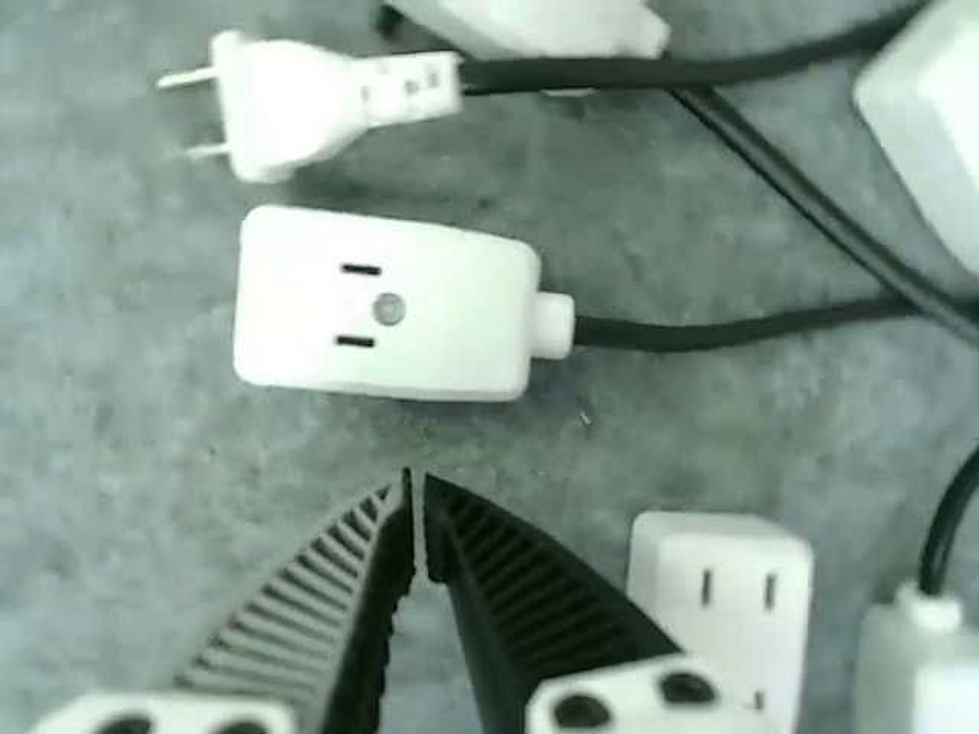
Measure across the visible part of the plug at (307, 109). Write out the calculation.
Real size: about 1.9 cm
Edges: (302, 165), (314, 47)
Size in pixels = sqrt((314 - 302)^2 + (165 - 47)^2) = 119 px
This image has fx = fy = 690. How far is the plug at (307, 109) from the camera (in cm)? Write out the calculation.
Distance from the camera = focal length * real size / size in pixels = 690 * 1.9 / 119 = 11.0 cm
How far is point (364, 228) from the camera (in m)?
0.11
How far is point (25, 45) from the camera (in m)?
0.12
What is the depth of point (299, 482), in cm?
13.7
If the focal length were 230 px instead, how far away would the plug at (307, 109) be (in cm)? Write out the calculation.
Distance from the camera = focal length * real size / size in pixels = 230 * 1.9 / 119 = 3.7 cm
